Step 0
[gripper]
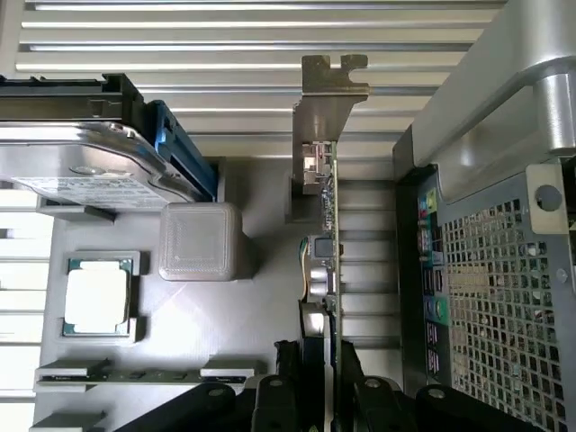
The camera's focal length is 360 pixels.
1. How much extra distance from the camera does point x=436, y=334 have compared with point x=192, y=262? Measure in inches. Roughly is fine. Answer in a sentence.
Measured from the camera, point x=436, y=334 sits behind point x=192, y=262 by 4 inches.
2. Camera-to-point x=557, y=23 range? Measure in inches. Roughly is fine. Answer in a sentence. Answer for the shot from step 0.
The distance between the lens and point x=557, y=23 is 5 inches.
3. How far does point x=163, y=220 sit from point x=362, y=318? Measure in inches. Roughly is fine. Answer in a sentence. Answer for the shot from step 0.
A string stretched from point x=362, y=318 to point x=163, y=220 would measure 7 inches.
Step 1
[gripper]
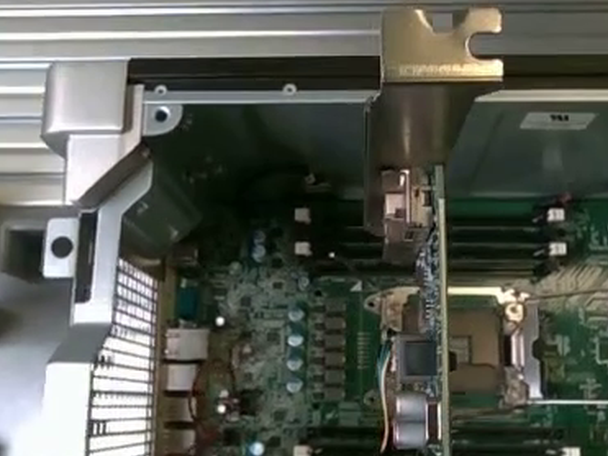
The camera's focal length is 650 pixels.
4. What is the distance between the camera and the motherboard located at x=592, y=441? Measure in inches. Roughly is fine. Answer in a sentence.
The motherboard located at x=592, y=441 lies at roughly 14 inches from the camera.
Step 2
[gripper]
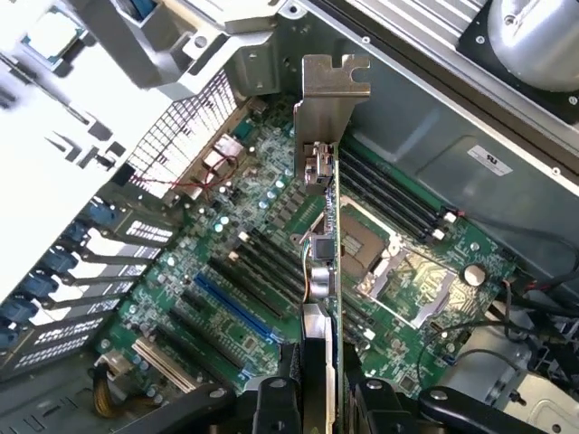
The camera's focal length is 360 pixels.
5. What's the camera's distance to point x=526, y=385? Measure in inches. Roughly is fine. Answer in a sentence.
The scene depth at point x=526, y=385 is 10 inches.
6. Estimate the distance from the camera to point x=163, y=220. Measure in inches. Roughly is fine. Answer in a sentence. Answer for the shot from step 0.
The depth of point x=163, y=220 is 5 inches.
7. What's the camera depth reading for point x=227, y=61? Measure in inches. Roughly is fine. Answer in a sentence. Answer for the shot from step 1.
The distance from the camera to point x=227, y=61 comes out to 10 inches.
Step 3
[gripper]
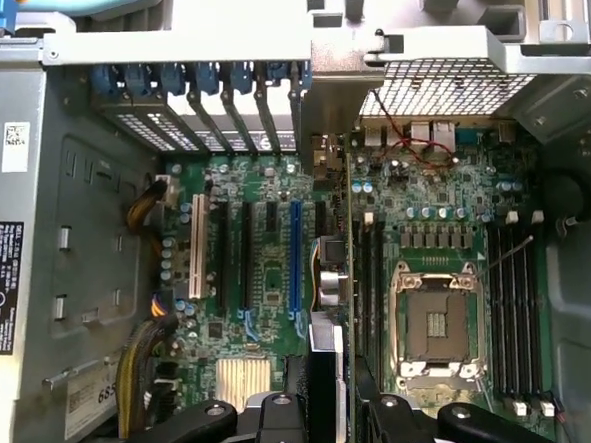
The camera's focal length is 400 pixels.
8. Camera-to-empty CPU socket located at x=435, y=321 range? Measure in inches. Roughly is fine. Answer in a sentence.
The distance between the lens and the empty CPU socket located at x=435, y=321 is 13 inches.
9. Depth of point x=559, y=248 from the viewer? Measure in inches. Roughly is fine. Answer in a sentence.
Point x=559, y=248 lies at roughly 12 inches from the camera.
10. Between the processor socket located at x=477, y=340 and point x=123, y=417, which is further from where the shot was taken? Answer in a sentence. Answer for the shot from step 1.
Out of point x=123, y=417 and the processor socket located at x=477, y=340, the one further from the camera is the processor socket located at x=477, y=340.
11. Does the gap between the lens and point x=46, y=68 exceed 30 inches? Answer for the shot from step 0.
no
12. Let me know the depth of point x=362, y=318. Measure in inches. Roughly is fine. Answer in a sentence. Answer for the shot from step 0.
Along the camera's viewing axis, point x=362, y=318 is 10 inches out.
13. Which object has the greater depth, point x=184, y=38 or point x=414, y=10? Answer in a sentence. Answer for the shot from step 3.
Ranking point x=184, y=38 and point x=414, y=10 by depth, the farther comes out as point x=414, y=10.
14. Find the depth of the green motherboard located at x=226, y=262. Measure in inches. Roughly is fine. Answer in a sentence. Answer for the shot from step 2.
The green motherboard located at x=226, y=262 lies at roughly 14 inches from the camera.
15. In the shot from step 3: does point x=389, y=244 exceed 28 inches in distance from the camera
no
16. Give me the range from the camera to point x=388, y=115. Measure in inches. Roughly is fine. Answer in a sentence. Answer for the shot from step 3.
Looking through the camera, point x=388, y=115 is about 12 inches away.
